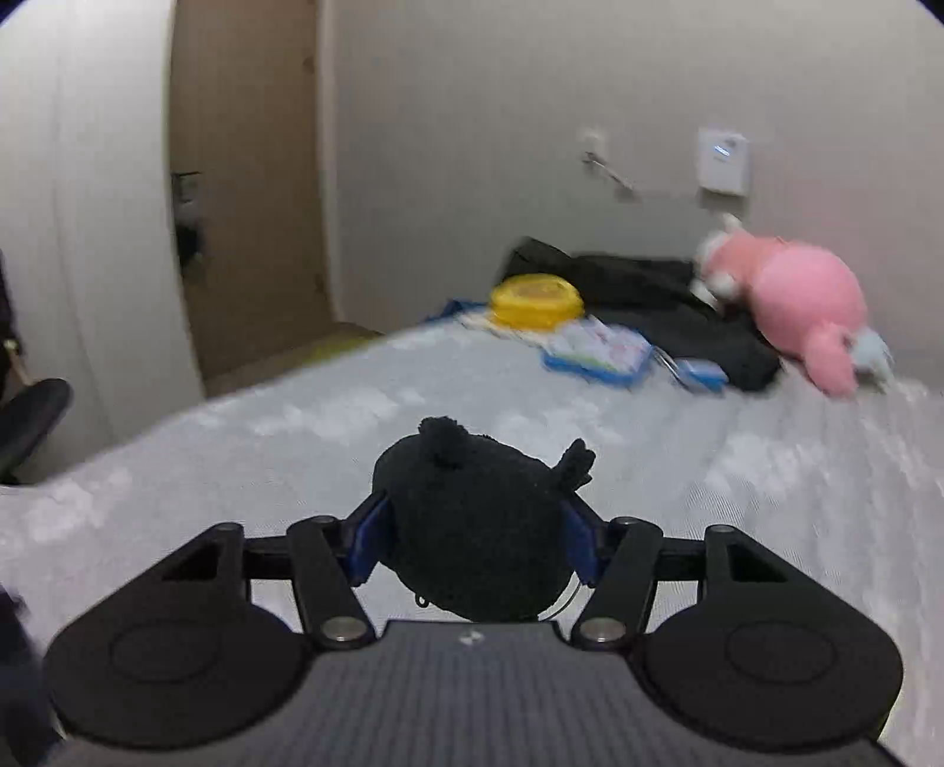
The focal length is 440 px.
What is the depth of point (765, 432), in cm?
48.4
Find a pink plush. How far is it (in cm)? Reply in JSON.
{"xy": [797, 307], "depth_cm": 62.0}
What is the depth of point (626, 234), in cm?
113.7
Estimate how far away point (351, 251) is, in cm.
206.1
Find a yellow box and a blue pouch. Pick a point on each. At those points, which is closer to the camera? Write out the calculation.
Yellow box: pixel (537, 301), depth ≈ 77.1 cm
Blue pouch: pixel (596, 354), depth ≈ 61.6 cm
Depths: 61.6 < 77.1
Answer: blue pouch
